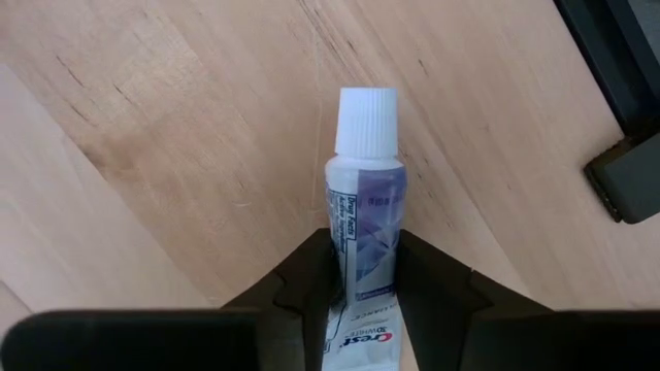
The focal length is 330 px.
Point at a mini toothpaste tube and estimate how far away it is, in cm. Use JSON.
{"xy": [365, 171], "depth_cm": 8.5}
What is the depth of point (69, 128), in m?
0.10
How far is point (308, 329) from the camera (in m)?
0.07
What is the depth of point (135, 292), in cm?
10.9
